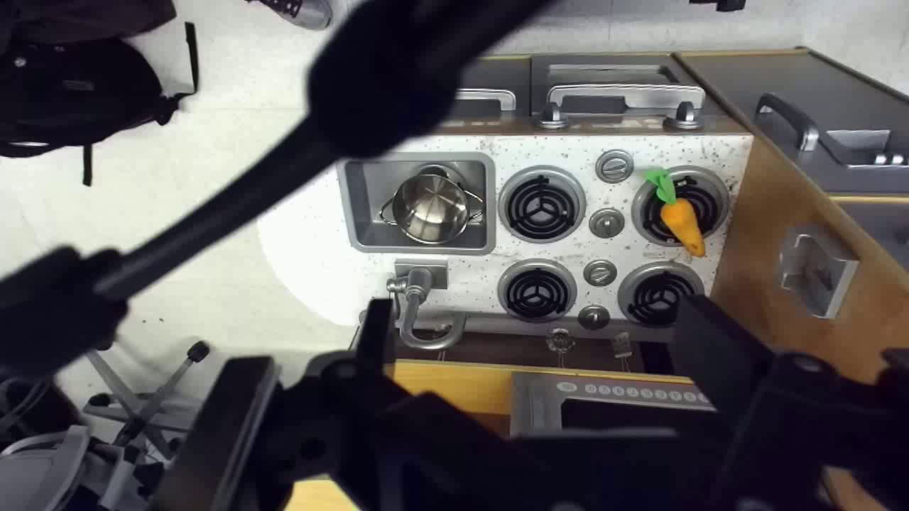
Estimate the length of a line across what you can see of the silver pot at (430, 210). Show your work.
Actual size ≈ 12.0 cm
Opposite edges: (405, 181), (457, 235)
Apparent size = √((457 − 405)² + (235 − 181)²) = 75 px
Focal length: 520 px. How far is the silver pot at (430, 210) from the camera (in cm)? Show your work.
Distance from the camera = focal length × actual size / apparent size = 520 × 12.0 / 75 = 83.2 cm
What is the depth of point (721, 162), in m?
0.73
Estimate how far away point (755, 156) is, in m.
0.70
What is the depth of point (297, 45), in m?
1.14
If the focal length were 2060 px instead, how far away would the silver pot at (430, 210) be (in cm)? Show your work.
Distance from the camera = focal length × actual size / apparent size = 2060 × 12.0 / 75 = 329.6 cm
